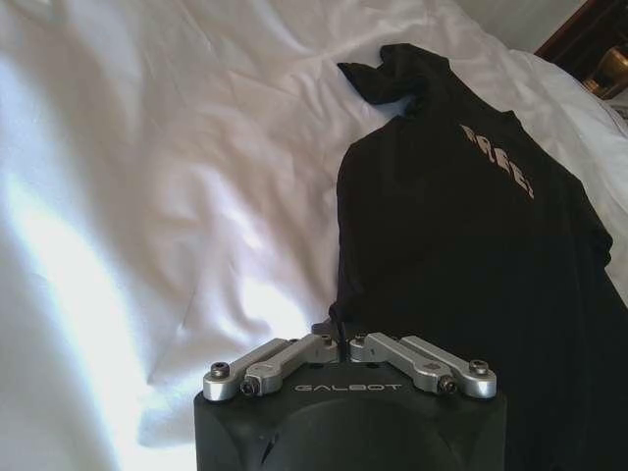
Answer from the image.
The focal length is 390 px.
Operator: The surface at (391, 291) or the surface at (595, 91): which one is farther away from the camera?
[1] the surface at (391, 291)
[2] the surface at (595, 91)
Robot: 2
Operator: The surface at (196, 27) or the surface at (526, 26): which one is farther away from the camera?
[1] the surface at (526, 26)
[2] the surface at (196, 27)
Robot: 1
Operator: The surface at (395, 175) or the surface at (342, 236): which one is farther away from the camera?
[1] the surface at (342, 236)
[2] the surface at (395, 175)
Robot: 2
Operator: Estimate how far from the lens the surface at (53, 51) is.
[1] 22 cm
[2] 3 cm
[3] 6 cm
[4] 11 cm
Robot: 1
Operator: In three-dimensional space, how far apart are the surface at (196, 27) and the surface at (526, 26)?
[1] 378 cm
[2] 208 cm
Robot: 1
